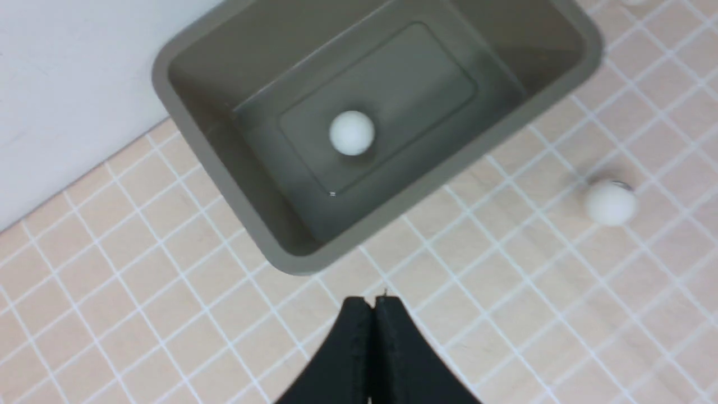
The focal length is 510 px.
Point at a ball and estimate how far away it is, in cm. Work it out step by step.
Position in the image: (352, 125)
Endpoints: (329, 133), (374, 133)
Span in the image = 374 - 329 = 45 px
True span ~ 4.0 cm
Depth = focal length * true span / span in the image = 510 * 4.0 / 45 = 45.3 cm
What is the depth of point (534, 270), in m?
0.440
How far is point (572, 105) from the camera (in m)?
0.468
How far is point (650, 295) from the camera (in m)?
0.428
